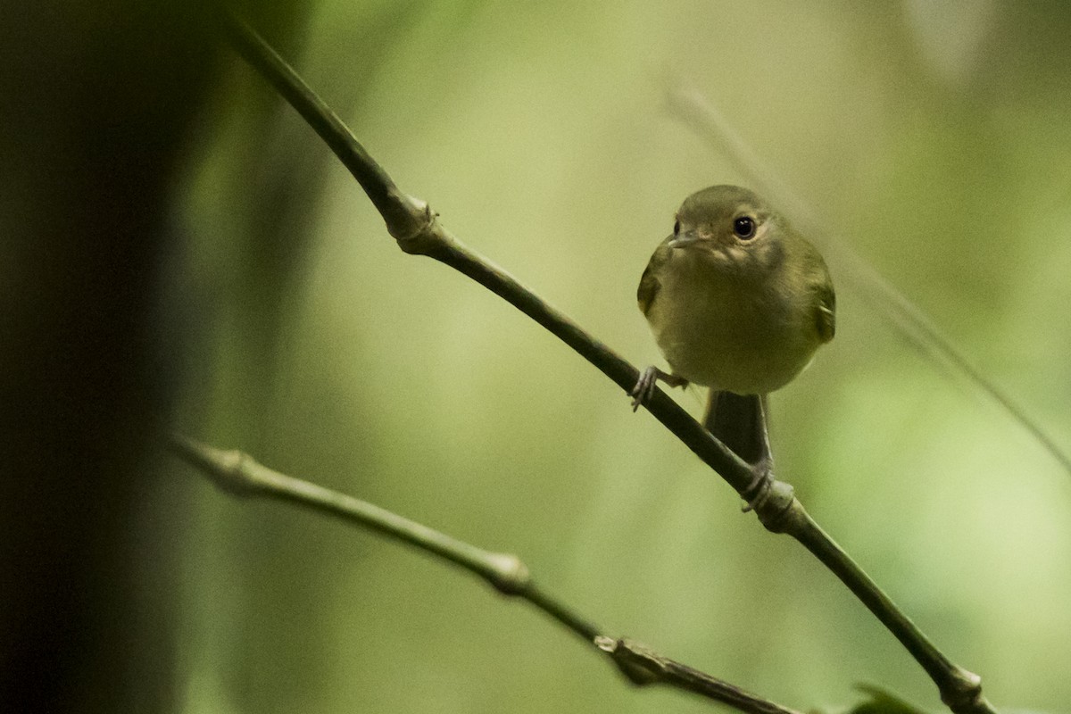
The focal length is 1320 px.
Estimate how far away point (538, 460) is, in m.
0.388
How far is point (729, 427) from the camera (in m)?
0.349
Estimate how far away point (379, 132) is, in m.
0.334
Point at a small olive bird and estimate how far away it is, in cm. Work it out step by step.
Pixel: (734, 311)
Opposite edges: (728, 186), (748, 492)
Size in the image = sqrt((748 - 728)^2 + (492 - 186)^2) = 307 px
Physical size ≈ 7.2 cm
Distance from the camera = focal length * physical size / size in the image = 1320 * 7.2 / 307 = 31.0 cm
